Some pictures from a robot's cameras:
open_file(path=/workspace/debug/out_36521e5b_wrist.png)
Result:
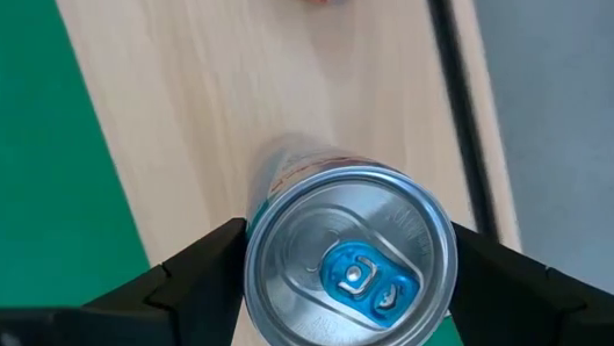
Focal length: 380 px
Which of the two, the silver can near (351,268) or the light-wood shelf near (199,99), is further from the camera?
The light-wood shelf sits farther back.

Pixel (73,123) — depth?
I'd estimate 24.5 centimeters.

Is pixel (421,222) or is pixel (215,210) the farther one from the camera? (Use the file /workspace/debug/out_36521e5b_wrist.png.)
Pixel (215,210) sits farther back.

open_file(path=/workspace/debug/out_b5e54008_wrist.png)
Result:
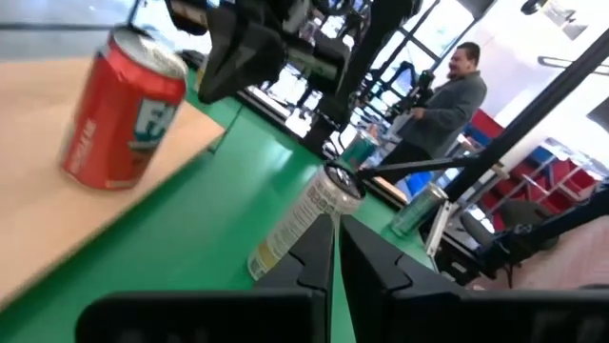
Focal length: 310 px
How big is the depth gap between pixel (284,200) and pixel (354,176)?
Roughly 21.2 centimeters.

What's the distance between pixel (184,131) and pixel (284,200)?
approx 21.1 centimeters

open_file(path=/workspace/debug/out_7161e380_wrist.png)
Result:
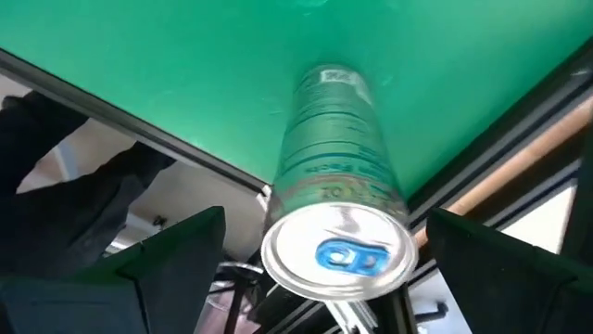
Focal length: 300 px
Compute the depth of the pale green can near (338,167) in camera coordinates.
About 10.0 centimeters from the camera.

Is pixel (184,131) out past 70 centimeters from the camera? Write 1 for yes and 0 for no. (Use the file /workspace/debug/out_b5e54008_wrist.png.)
0

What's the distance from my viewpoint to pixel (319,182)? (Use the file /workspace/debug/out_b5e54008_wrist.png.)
I'd estimate 30.7 centimeters.

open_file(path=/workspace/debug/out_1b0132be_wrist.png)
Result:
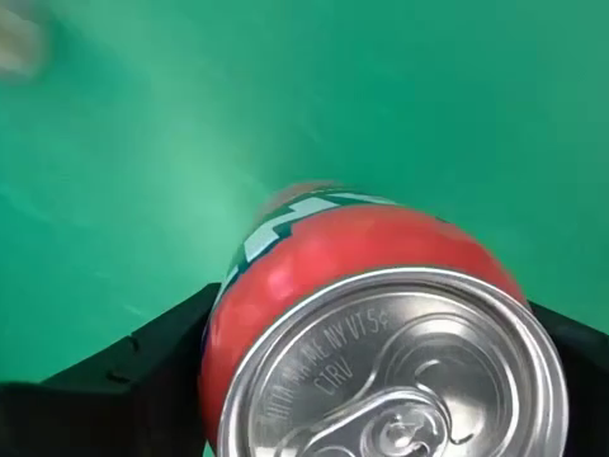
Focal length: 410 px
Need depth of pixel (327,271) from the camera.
Estimated at 6.4 centimeters.

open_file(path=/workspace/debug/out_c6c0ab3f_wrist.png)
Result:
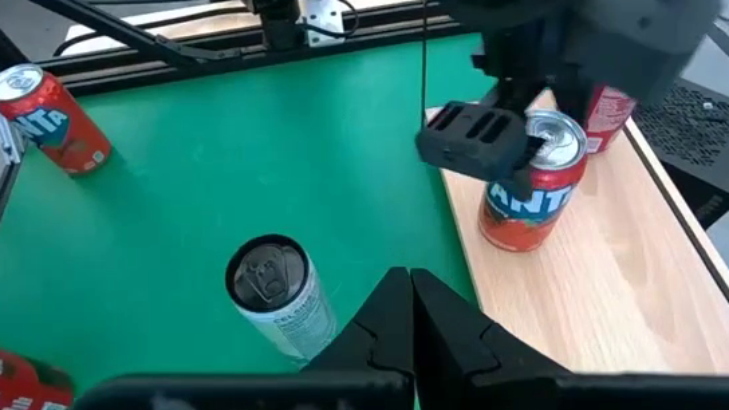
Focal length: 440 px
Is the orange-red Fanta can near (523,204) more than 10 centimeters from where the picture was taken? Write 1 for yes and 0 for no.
1

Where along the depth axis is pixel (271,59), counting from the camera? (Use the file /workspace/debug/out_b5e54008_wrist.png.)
About 27.4 centimeters from the camera.

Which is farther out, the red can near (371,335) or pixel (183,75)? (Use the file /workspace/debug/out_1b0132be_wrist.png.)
Looks like pixel (183,75).

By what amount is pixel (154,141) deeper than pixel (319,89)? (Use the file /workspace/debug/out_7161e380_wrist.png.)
My estimate is 8.3 centimeters.

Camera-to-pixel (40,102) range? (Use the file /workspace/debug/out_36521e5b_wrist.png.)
Approximately 24.0 centimeters.

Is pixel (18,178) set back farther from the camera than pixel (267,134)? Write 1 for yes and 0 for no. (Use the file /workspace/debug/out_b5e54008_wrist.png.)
0

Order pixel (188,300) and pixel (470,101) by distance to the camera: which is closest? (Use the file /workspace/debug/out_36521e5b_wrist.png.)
Pixel (188,300), by the look of it.

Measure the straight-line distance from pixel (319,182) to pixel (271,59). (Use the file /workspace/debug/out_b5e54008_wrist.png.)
Looks like 12.3 centimeters.

